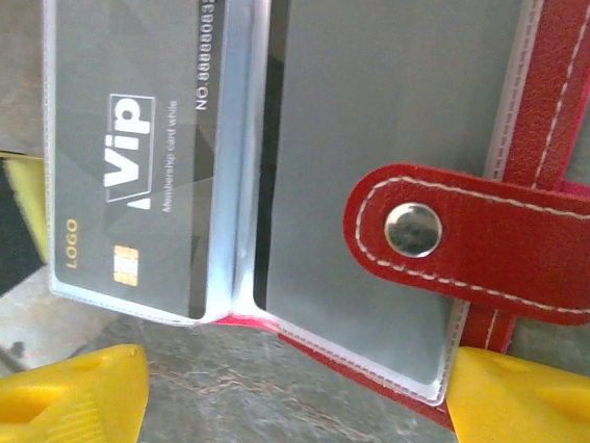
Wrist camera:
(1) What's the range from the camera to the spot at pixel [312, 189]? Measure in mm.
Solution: That's 87 millimetres.
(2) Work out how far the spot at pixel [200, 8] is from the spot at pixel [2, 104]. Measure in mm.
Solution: It's about 186 millimetres.
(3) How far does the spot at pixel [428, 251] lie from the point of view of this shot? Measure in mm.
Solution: Estimated at 70 millimetres.
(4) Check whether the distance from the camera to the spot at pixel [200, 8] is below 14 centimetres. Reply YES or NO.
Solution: YES.
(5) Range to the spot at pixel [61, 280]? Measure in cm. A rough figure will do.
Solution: It's roughly 11 centimetres from the lens.
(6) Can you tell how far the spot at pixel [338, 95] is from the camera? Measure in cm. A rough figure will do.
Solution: Around 8 centimetres.
